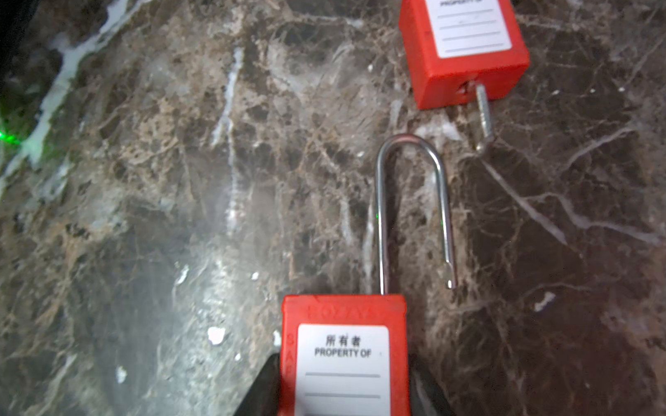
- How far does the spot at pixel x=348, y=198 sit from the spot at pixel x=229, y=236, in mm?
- 50 millimeters
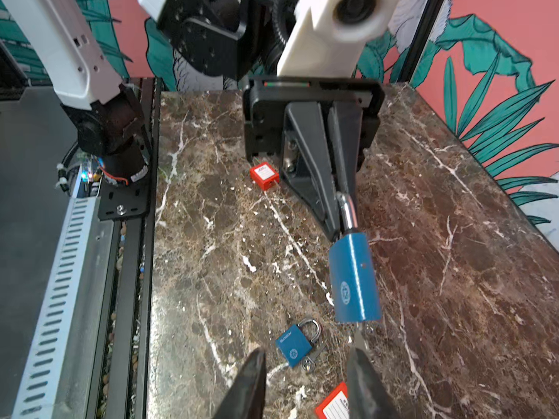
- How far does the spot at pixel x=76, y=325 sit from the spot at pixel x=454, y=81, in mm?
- 912 millimeters
